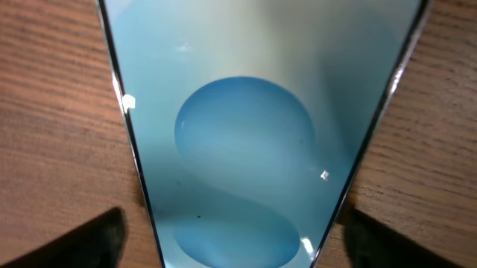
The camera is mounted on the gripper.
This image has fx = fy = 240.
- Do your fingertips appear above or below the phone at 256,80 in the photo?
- Below
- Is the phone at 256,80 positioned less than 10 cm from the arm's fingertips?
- Yep
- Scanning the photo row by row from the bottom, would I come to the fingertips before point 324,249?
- Nope
